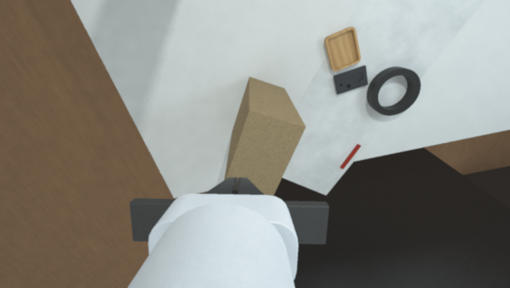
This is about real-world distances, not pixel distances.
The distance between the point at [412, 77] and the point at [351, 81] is 123 millimeters.
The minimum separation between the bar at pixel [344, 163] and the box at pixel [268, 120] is 221 millimeters.
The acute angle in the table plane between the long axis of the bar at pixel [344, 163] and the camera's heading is 28°.
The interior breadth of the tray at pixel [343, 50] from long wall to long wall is 51 millimeters.
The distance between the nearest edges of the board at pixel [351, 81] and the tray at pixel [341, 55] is 10 millimeters.
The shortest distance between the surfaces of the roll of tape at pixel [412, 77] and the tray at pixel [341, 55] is 57 millimeters.
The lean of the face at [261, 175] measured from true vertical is 90°.
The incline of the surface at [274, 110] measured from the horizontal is 90°.
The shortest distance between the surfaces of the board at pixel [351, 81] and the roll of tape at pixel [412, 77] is 7 millimeters.
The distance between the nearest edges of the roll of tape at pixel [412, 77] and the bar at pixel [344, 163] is 91 millimeters.
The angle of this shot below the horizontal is 62°.
